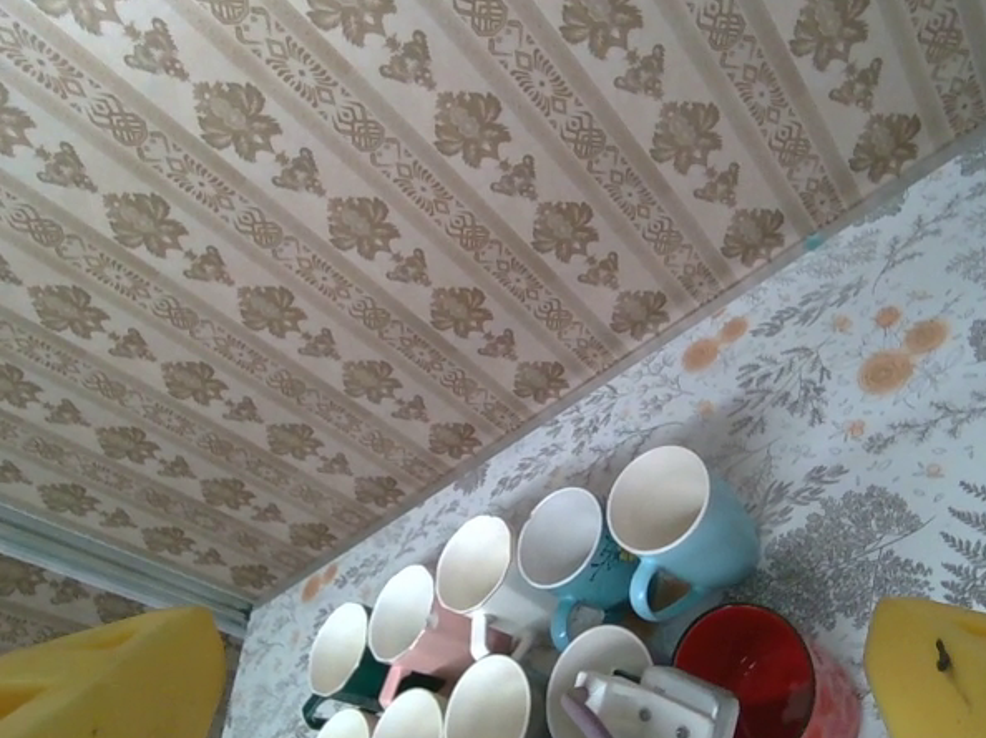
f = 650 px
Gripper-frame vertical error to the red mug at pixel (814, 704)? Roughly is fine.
It's 23 cm down in the gripper's frame.
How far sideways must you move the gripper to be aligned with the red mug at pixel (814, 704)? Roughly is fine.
Approximately 15 cm right.
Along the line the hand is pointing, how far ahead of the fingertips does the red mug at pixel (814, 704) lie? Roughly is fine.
17 cm ahead.
